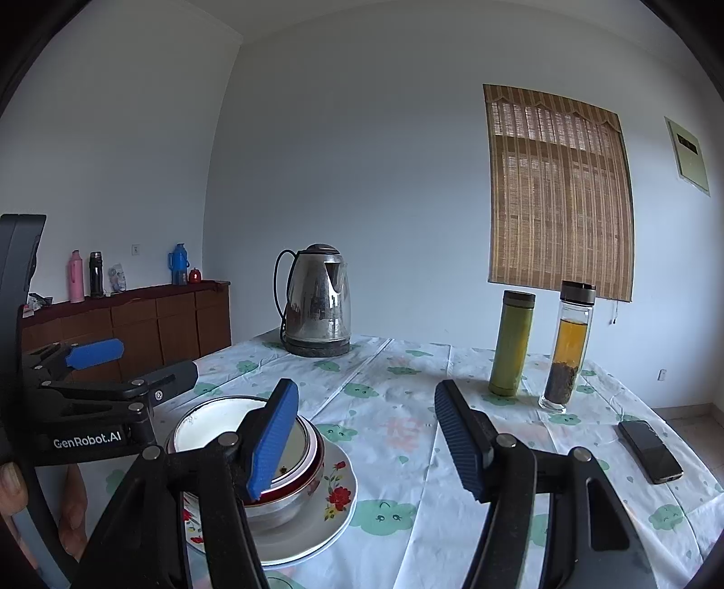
1. Estimate the camera's range to pixel (x=279, y=174).
201 cm
2. Say the depth of pixel (x=526, y=139).
143 cm
3. From where this photo was taken, how far away is pixel (x=512, y=240)?
161 cm
4. Which of these is closer to the viewer: pixel (x=339, y=398) or pixel (x=321, y=229)?
pixel (x=339, y=398)
5. Need depth of pixel (x=350, y=401) from the camera.
42 cm
6. How far away from the viewer does pixel (x=209, y=119) sit?
207 cm
7. I want to know how far pixel (x=512, y=240) is from pixel (x=339, y=398).
167 cm
